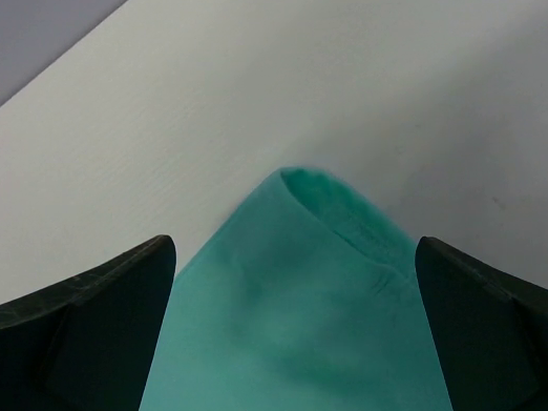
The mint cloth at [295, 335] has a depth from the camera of 18 centimetres.
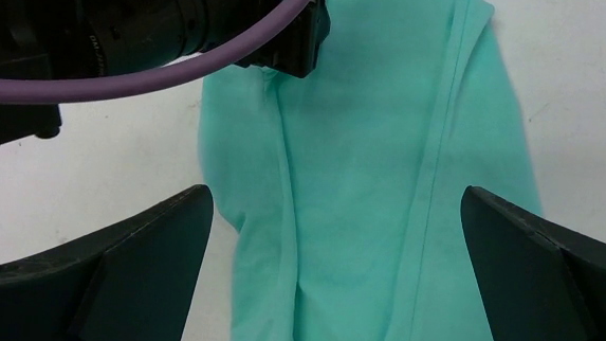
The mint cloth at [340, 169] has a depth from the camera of 35 centimetres.
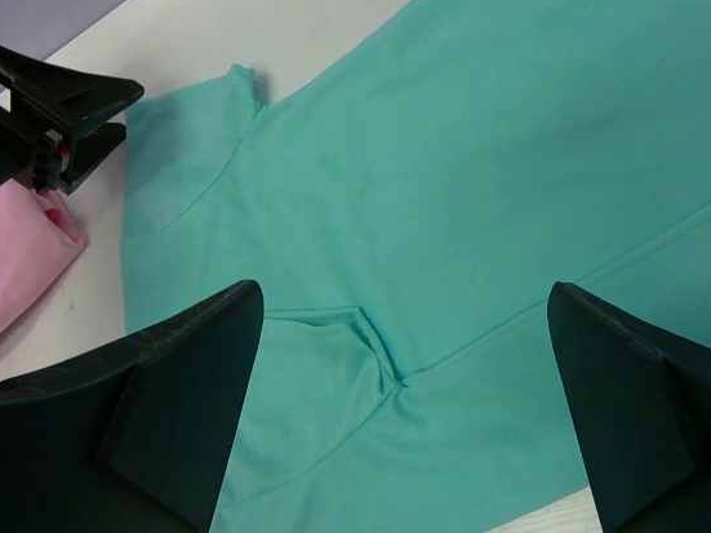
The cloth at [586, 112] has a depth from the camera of 32 centimetres.
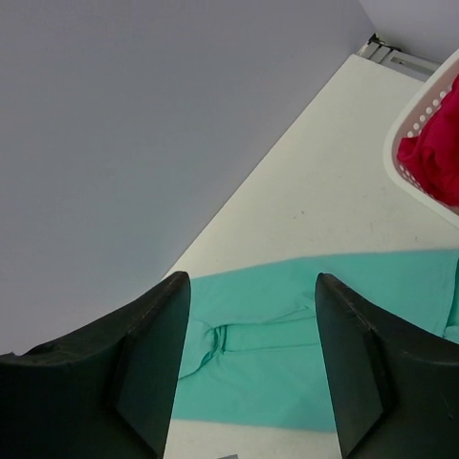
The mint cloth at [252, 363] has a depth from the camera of 55 centimetres.
